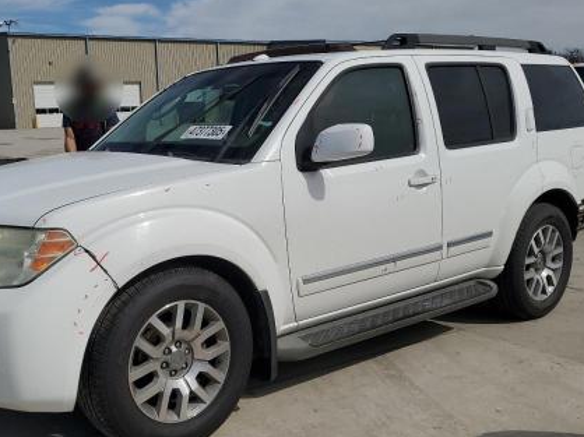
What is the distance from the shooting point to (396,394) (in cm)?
376

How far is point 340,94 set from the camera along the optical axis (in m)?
3.78

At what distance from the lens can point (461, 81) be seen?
4507 millimetres

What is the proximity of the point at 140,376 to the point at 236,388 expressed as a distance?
1.72ft

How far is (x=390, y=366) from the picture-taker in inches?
164

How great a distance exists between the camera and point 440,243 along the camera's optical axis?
166 inches

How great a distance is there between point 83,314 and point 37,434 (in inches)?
38.1

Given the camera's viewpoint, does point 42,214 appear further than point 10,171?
No

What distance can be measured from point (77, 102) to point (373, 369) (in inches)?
165

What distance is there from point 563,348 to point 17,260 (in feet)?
11.2

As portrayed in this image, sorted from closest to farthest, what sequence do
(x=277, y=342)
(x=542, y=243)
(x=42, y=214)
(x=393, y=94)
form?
(x=42, y=214)
(x=277, y=342)
(x=393, y=94)
(x=542, y=243)

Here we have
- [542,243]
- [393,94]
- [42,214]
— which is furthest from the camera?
[542,243]

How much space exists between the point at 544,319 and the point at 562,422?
1.79 metres

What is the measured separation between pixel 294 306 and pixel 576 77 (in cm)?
325

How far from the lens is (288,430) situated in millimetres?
3320

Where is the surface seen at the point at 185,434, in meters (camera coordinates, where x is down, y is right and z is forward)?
(0.97, -0.48, 3.04)

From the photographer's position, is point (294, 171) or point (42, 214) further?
point (294, 171)

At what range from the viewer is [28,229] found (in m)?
2.69

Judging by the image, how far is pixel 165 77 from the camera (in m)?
45.1

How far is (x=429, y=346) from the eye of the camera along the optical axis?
14.8ft

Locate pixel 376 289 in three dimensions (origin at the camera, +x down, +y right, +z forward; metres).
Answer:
(0.40, 0.47, 3.90)

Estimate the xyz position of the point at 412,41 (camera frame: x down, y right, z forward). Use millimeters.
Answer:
(-1114, 756, 4537)
